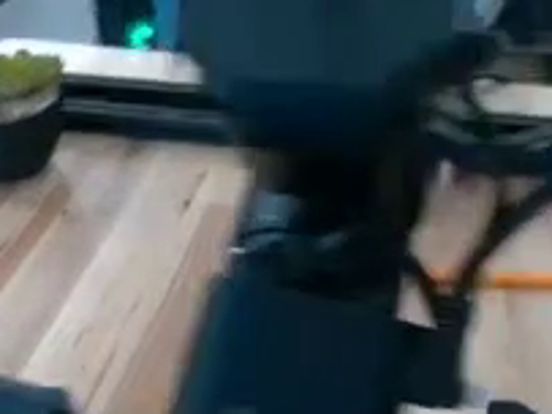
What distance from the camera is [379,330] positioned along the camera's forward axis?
22.7cm

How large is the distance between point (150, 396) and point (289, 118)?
0.307 meters

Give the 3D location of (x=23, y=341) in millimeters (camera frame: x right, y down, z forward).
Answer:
(-151, 81, 526)

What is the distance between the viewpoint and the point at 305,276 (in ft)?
0.750

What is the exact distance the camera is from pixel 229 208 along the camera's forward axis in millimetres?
661

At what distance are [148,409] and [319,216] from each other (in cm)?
27.9

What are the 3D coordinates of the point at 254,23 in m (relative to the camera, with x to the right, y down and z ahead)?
(-0.005, -0.044, 0.218)

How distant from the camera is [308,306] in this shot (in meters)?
0.225

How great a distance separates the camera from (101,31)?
2245 mm

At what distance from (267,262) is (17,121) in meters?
0.469

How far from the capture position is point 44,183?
689mm

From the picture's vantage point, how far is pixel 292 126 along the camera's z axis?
0.219 m

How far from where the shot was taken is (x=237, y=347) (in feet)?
0.727

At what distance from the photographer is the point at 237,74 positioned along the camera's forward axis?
213 millimetres

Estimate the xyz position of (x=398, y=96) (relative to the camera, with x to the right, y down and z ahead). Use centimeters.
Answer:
(2.9, -2.5, 21.0)
